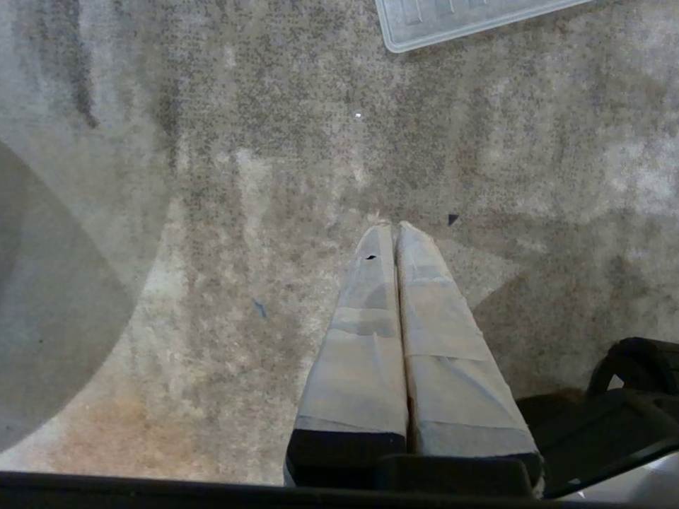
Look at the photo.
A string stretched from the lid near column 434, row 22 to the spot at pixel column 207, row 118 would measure 26.2 cm.
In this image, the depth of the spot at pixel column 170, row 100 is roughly 50.4 cm.
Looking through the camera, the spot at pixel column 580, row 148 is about 49.0 cm away.
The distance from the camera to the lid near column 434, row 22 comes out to 46.8 cm.
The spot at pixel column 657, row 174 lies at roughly 49.1 cm from the camera.
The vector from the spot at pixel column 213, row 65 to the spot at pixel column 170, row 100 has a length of 6.1 cm.
